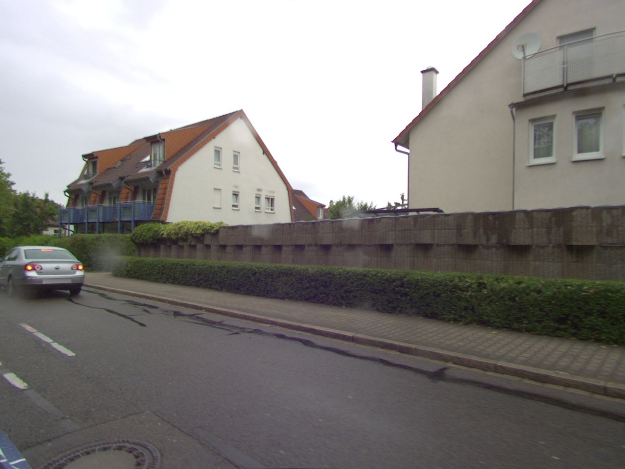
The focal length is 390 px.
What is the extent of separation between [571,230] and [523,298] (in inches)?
58.9

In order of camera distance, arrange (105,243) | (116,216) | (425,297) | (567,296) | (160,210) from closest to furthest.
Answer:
(567,296) < (425,297) < (105,243) < (160,210) < (116,216)

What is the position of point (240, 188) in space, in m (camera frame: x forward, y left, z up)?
(29.01, 5.44, 3.35)

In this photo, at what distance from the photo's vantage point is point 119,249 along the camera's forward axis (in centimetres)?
2072

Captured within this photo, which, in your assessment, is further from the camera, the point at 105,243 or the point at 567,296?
the point at 105,243

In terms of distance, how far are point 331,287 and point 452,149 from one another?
8195 millimetres

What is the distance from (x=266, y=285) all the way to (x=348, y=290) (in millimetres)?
2661

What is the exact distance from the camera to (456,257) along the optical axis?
824cm

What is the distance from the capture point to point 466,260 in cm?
821

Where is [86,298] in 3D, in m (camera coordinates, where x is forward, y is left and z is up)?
(10.53, 6.26, -1.71)

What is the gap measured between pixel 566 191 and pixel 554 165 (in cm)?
79

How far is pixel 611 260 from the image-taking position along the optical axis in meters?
6.53

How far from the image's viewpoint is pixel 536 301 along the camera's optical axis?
6.42 m

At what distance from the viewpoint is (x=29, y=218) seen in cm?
3266

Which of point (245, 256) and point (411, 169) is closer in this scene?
point (245, 256)

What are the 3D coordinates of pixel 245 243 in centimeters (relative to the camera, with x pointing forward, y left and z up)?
(1290, 223, -30)

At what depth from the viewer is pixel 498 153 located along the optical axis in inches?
532

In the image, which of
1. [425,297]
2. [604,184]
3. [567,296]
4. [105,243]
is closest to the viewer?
[567,296]

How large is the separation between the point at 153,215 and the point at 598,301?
23.4 meters

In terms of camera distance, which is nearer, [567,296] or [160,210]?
[567,296]

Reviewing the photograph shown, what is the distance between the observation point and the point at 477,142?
13.9 meters

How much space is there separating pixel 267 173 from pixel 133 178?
1032 cm

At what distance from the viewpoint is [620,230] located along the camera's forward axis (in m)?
6.59
